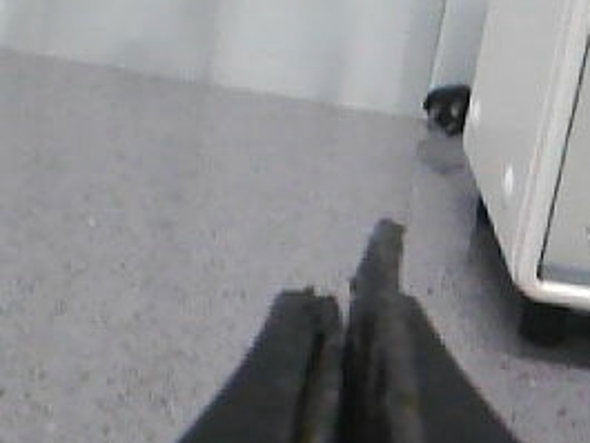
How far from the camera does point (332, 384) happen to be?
115 mm

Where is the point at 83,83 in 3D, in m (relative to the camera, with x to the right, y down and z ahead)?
(-0.144, -0.094, 0.750)

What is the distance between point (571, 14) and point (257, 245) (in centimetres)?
18.7

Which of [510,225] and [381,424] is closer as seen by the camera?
[381,424]

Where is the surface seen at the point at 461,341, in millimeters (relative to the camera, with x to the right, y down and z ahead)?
(66, 48, 436)

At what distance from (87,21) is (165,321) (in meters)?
0.42

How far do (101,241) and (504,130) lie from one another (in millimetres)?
184

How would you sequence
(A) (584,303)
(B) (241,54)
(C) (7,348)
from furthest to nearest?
(B) (241,54)
(A) (584,303)
(C) (7,348)

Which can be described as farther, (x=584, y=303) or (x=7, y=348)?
(x=584, y=303)

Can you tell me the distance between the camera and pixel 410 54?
78.4cm

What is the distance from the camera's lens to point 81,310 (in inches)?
16.35

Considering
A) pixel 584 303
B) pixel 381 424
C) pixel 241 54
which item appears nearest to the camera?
pixel 381 424

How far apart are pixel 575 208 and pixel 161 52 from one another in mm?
448

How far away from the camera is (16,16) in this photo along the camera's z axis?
2.574 feet

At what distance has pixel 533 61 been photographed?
437 mm

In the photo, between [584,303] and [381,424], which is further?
[584,303]

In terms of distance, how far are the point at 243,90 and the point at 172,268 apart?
0.35 meters

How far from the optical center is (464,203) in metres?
0.62

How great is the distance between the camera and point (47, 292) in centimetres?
42.6

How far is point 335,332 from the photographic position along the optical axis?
0.401 feet

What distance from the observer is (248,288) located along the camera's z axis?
0.46 meters

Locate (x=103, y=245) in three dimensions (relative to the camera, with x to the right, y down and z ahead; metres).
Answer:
(-0.082, 0.010, 0.477)
